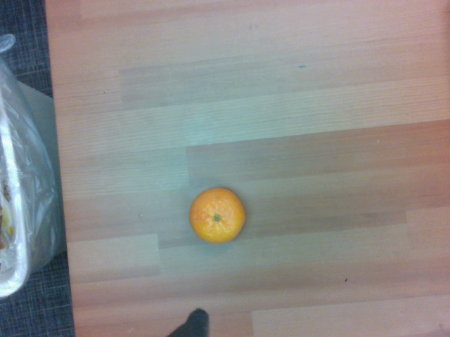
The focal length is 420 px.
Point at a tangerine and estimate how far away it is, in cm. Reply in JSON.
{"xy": [218, 212], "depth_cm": 40.6}
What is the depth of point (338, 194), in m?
0.437
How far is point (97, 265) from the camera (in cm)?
43.9
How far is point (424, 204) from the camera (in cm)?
43.5
